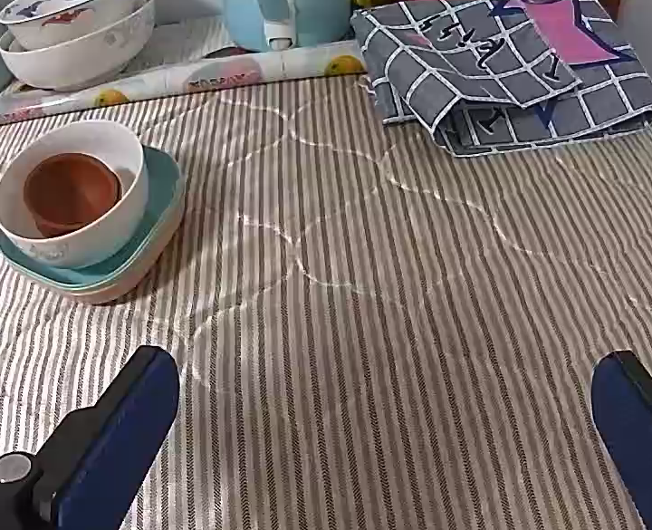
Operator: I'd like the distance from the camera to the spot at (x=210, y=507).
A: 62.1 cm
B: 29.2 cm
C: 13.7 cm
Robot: B: 29.2 cm
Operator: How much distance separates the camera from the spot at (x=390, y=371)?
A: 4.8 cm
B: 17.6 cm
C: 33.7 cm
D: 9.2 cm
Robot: C: 33.7 cm
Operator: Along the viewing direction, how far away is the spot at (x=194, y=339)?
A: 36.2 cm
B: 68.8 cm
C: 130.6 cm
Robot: A: 36.2 cm
